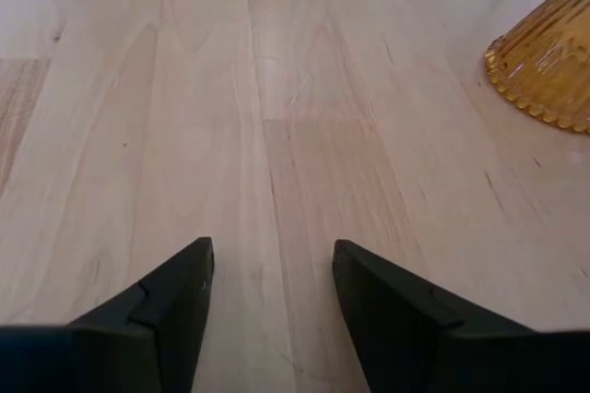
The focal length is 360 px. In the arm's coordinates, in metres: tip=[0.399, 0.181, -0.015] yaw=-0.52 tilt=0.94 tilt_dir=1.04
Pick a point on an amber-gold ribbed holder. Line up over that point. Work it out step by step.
Amber-gold ribbed holder: pixel (540, 59)
Going straight down, the gripper lands at: (277, 263)
Error right in the picture ~ 0.115 m
Error up in the picture ~ 0.087 m
Picture right, in the arm's axes = (cos(yaw), sin(yaw)) = (cos(-0.52), sin(-0.52)) = (0.868, -0.497)
Picture up, in the arm's axes = (-sin(yaw), cos(yaw)) = (0.497, 0.868)
Move = error right * picture right + error up * picture up = 0.115 * (0.868, -0.497) + 0.087 * (0.497, 0.868) = (0.143, 0.018) m
Target = tip + move = (0.399, 0.181) + (0.143, 0.018) = (0.542, 0.199) m
Length of the move = sqrt(0.143**2 + 0.018**2) = 0.144 m
Lined up before moving (within 0.02 m)? 0.144 >= 0.02, so no
